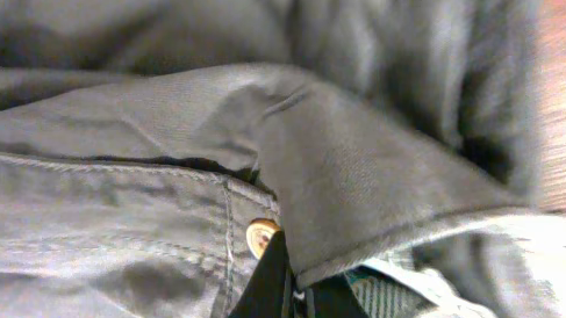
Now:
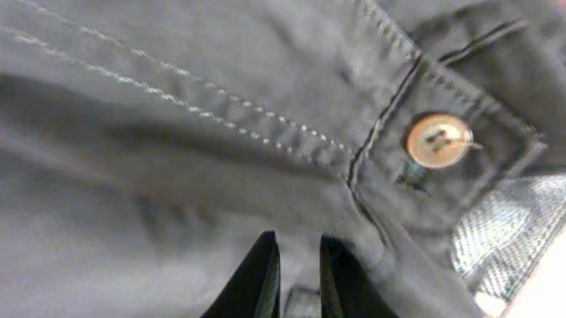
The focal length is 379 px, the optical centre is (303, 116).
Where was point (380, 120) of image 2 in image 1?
out of view
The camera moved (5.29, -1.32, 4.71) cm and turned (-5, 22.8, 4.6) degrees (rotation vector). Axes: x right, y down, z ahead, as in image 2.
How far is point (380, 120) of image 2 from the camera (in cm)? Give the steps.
Match in image 1: out of view, so can't triangulate
Estimated depth ≈ 14.9 cm
